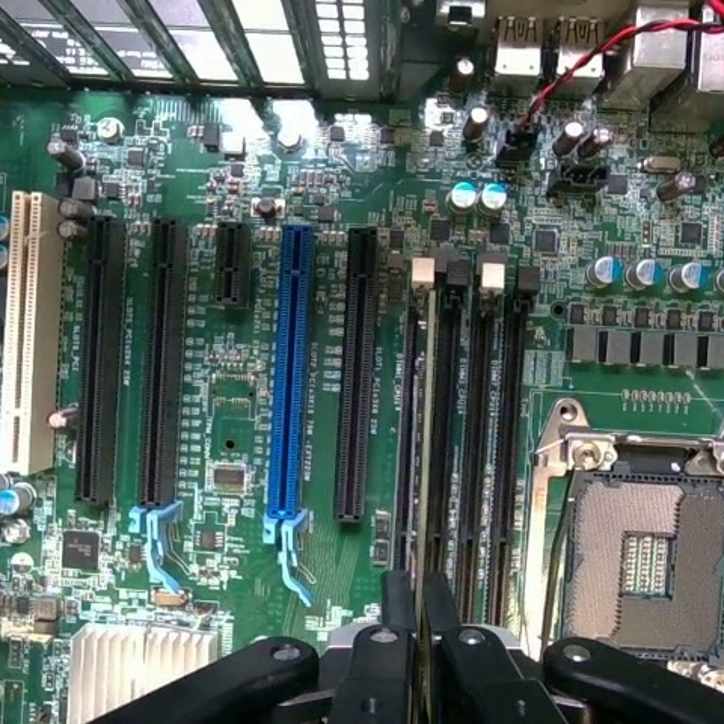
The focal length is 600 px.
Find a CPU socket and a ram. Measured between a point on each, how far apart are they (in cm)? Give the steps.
CPU socket: pixel (649, 549), depth: about 18.8 cm
Ram: pixel (420, 454), depth: about 18.9 cm
Offset across the image: about 7.9 cm
Depth offset = 18.9 - 18.8 = 0.1 cm
Straight-line distance = sqrt(offset across the image^2 + depth offset^2) = sqrt(7.9^2 + 0.1^2) = 7.9 cm
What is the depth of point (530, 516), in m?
0.189
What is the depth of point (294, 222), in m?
0.191
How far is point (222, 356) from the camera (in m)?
0.192
